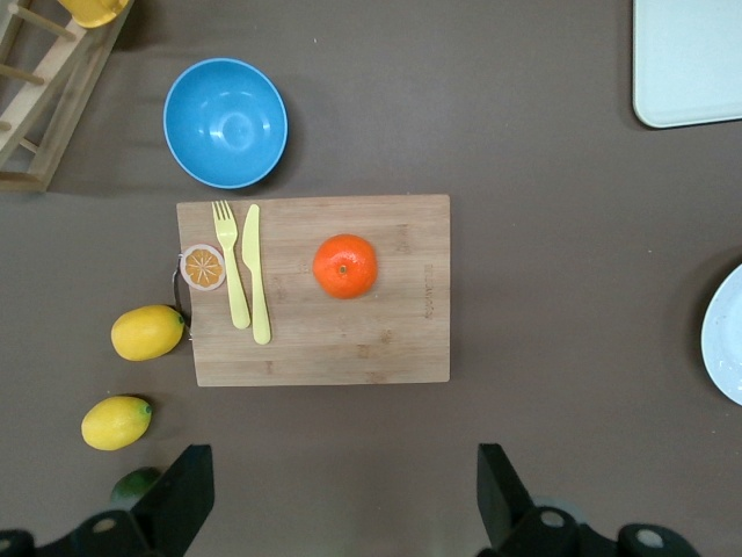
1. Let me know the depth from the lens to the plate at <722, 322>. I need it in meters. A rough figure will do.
0.56 meters.
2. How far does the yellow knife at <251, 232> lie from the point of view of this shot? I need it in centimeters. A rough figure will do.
54 centimeters.
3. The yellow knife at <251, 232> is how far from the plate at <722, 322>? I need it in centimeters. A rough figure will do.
60 centimeters.
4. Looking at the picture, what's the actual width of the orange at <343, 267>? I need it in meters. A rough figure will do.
0.07 meters.
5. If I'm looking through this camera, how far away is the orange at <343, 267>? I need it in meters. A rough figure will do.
0.50 meters.
